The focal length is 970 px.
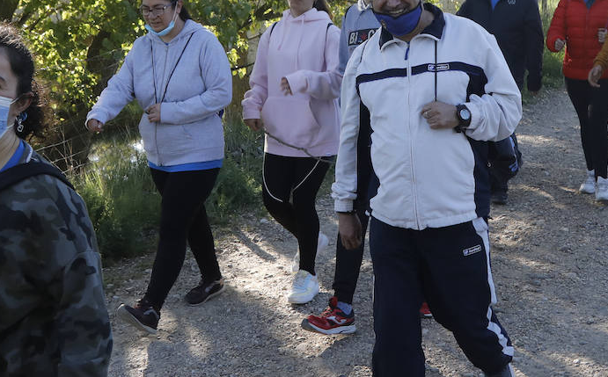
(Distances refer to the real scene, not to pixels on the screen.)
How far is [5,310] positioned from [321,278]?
4297 mm

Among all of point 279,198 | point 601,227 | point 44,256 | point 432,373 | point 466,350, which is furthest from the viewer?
point 601,227

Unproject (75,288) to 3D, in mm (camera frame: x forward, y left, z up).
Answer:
(2446, 581, -255)

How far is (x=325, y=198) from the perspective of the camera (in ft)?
28.7

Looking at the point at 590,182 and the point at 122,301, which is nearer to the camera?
the point at 122,301

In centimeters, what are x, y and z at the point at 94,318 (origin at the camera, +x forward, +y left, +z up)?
(246, 53, -33)

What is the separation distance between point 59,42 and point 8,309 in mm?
9400

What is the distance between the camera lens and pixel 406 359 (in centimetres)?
394

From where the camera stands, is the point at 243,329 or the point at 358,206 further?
the point at 243,329

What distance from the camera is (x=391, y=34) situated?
3876mm

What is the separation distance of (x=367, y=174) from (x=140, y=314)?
175cm

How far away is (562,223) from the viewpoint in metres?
7.49

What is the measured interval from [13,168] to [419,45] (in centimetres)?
189

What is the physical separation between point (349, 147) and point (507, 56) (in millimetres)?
3932

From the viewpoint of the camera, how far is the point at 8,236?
2.41 m

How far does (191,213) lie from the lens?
5.57m

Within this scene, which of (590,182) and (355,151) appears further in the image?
(590,182)

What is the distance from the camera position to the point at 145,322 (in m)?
5.55

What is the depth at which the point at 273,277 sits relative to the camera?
22.0 feet

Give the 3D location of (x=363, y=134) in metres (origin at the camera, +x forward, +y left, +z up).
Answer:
(4.32, -0.27, 0.24)

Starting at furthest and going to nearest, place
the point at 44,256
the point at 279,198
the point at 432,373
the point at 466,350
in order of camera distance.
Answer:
the point at 279,198
the point at 432,373
the point at 466,350
the point at 44,256

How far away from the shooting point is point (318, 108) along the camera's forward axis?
5794 mm

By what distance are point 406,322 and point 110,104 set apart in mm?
2274
